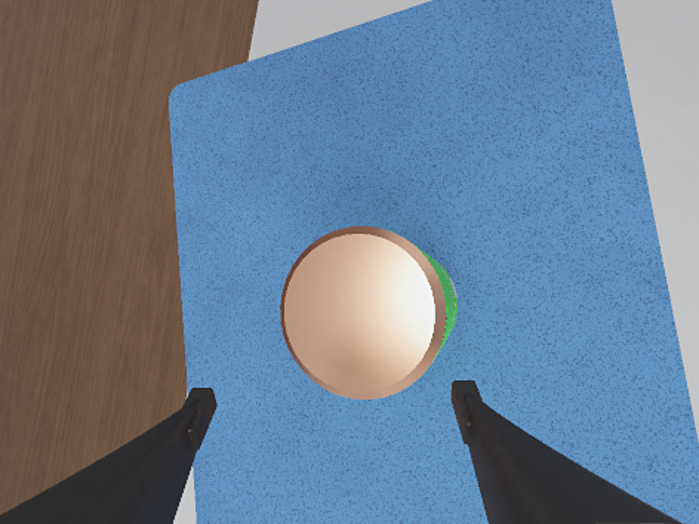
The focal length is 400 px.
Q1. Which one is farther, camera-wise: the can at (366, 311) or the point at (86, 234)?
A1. the point at (86, 234)

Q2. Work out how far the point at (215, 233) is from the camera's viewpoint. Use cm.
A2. 32.1 centimeters

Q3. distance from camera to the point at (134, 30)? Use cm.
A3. 126.8 centimeters

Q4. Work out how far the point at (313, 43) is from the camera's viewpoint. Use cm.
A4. 30.5 centimeters

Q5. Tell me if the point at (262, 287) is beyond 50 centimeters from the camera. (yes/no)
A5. no

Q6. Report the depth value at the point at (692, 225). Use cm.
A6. 22.4 centimeters

